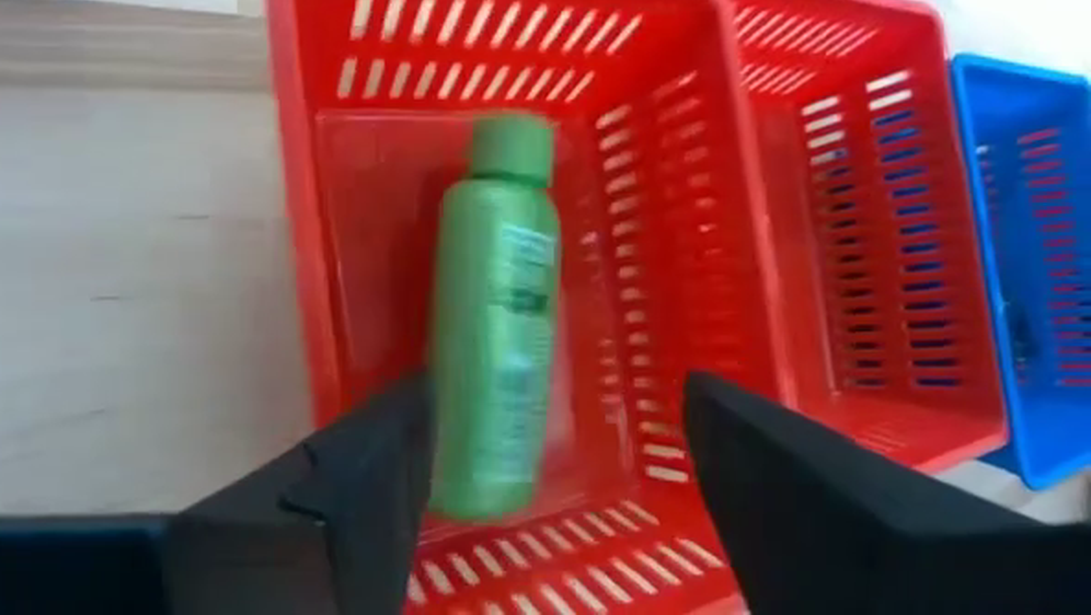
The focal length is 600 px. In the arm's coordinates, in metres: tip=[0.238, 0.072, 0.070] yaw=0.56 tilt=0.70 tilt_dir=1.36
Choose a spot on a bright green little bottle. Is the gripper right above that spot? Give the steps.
Bright green little bottle: at (497, 312)
Going straight down, the gripper lands at: (476, 389)
Gap right in the picture ≈ 0.004 m
Gap up in the picture ≈ 0.018 m
Picture right, in the arm's axes = (cos(yaw), sin(yaw)) = (cos(0.56), sin(0.56)) = (0.847, 0.531)
Picture up, in the arm's axes = (-sin(yaw), cos(yaw)) = (-0.531, 0.847)
Move = gap right × picture right + gap up × picture up = 0.004 × (0.847, 0.531) + 0.018 × (-0.531, 0.847) = (-0.006, 0.017) m
Target = tip + move = (0.238, 0.072) + (-0.006, 0.017) = (0.232, 0.089) m
Length of the move = √((-0.006)² + 0.017²) = 0.018 m
Lined up (within 0.02 m)? 0.018 < 0.02, so yes
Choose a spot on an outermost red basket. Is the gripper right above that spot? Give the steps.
Outermost red basket: at (652, 192)
Going straight down, the gripper lands at: (476, 389)
Gap right in the picture ≈ 0.061 m
Gap up in the picture ≈ 0.057 m
Picture right, in the arm's axes = (cos(yaw), sin(yaw)) = (cos(0.56), sin(0.56)) = (0.847, 0.531)
Picture up, in the arm's axes = (-sin(yaw), cos(yaw)) = (-0.531, 0.847)
Move = gap right × picture right + gap up × picture up = 0.061 × (0.847, 0.531) + 0.057 × (-0.531, 0.847) = (0.021, 0.081) m
Target = tip + move = (0.238, 0.072) + (0.021, 0.081) = (0.259, 0.153) m
Length of the move = √(0.021² + 0.081²) = 0.084 m
Lined up (within 0.02 m)? 0.084 ≥ 0.02, so no
